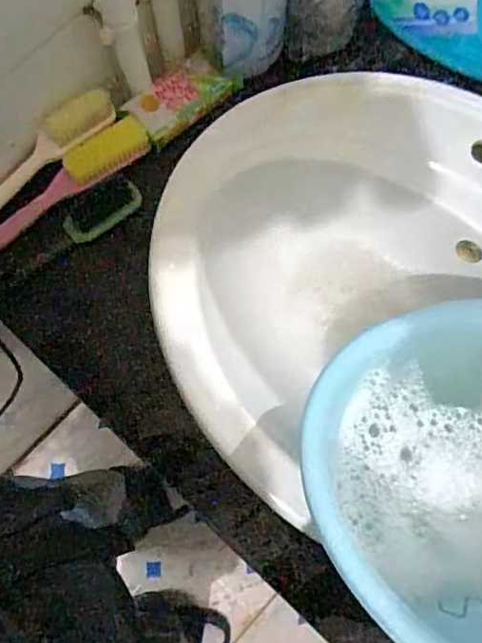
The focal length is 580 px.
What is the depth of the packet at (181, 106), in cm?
59.1
